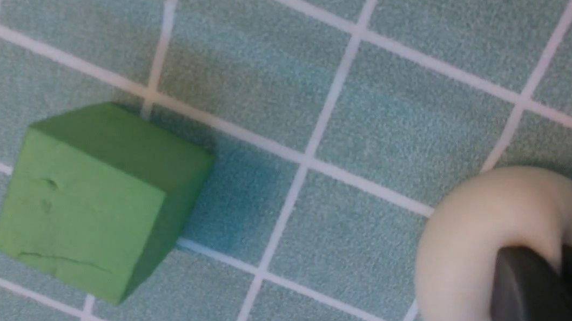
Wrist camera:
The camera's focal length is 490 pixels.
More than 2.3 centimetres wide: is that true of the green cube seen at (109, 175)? Yes.
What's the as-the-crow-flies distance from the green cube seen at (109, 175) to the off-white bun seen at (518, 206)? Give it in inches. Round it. Approx. 4 inches.
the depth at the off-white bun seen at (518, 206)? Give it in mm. Approx. 108 millimetres.
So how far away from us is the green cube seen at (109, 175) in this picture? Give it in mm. Approx. 115 millimetres.
